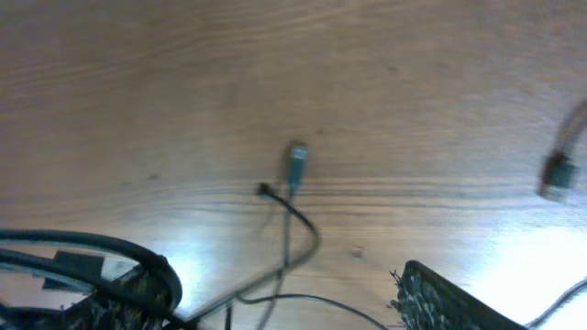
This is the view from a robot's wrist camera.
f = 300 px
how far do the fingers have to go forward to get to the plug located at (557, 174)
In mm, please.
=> About 130 mm along the axis.
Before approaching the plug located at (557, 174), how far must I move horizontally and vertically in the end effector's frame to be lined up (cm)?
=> Move 20.1 cm right and 2.9 cm down.
